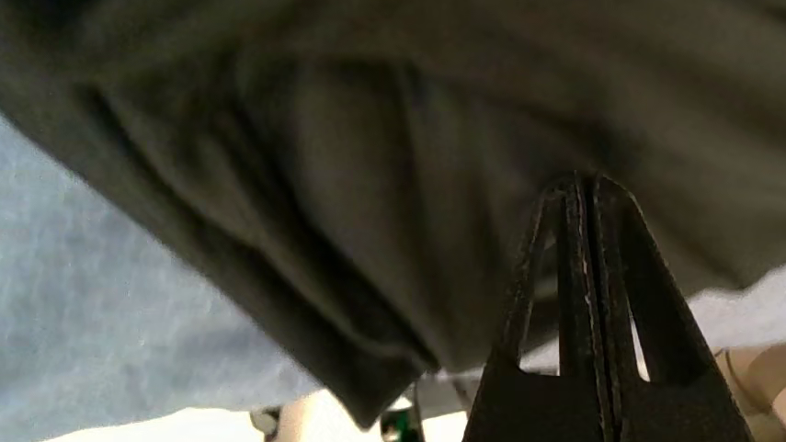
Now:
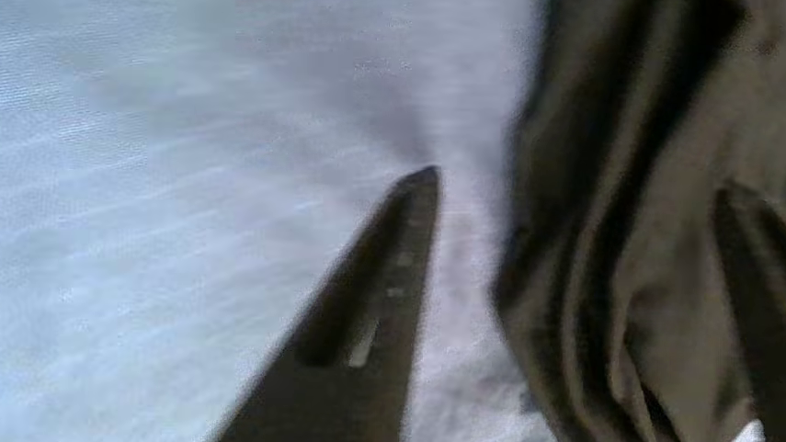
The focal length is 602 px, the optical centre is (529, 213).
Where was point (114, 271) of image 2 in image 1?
out of view
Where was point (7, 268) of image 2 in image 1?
out of view
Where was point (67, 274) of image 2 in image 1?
out of view
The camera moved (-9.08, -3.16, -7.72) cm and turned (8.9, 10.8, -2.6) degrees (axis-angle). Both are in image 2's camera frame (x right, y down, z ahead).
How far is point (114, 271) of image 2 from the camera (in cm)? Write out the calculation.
In image 1: out of view, so can't triangulate
Depth by eye: about 11.9 cm
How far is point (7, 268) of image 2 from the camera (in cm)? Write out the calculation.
In image 1: out of view, so can't triangulate
Depth by eye: about 11.2 cm
